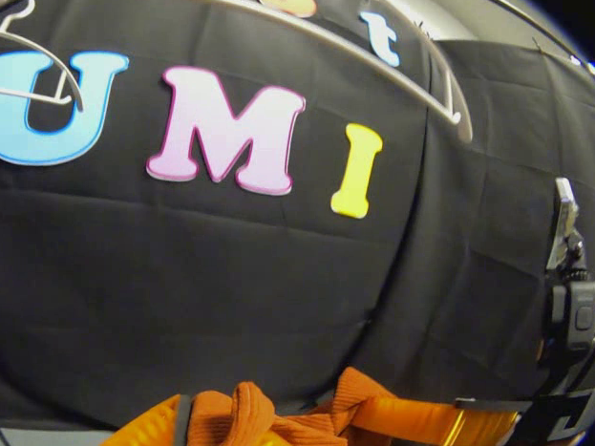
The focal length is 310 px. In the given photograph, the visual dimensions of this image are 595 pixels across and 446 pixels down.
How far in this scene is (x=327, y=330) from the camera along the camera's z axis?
37.83 inches

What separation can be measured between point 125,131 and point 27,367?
2.370 feet

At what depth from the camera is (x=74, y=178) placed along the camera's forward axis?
475 millimetres

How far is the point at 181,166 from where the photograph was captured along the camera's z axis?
592mm

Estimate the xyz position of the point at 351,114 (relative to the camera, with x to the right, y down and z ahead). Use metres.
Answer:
(0.175, -0.346, 0.819)

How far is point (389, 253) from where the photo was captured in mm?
1036

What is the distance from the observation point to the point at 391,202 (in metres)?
0.979

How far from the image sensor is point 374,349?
1.068 meters

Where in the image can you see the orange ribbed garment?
[244,427]

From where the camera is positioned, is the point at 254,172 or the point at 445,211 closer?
the point at 254,172

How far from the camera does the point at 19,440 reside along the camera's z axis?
1.518ft

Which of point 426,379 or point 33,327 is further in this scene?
point 426,379

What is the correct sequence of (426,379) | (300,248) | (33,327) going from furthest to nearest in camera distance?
(426,379) > (300,248) > (33,327)

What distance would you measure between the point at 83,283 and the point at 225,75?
61.9cm

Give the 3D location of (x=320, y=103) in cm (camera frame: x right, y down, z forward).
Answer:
(8.2, -35.3, 75.6)

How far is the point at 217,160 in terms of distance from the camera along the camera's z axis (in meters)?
0.631

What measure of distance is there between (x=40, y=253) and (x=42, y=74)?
45.1 centimetres

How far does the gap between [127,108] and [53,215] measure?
29.7 centimetres
